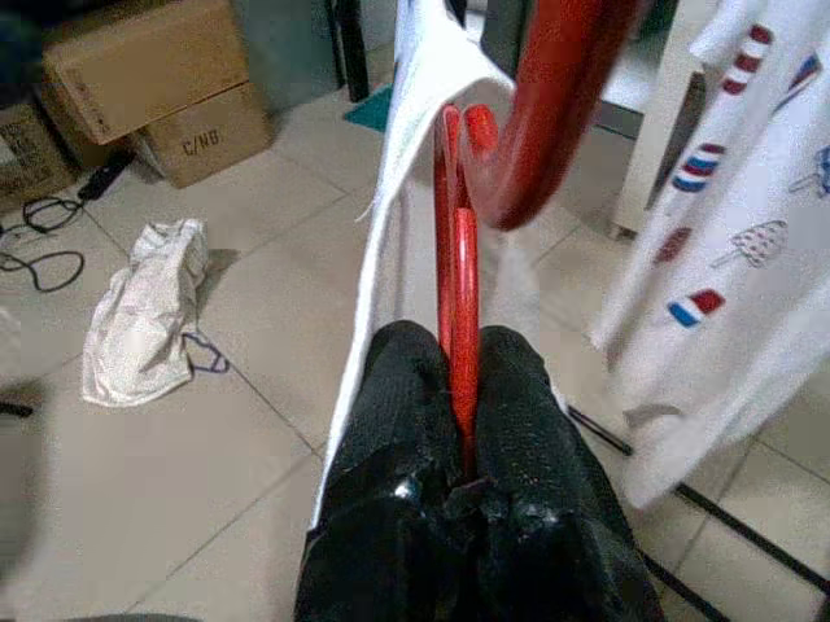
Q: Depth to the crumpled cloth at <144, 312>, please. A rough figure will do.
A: 1.04 meters
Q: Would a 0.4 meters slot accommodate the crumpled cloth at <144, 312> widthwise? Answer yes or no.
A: Yes
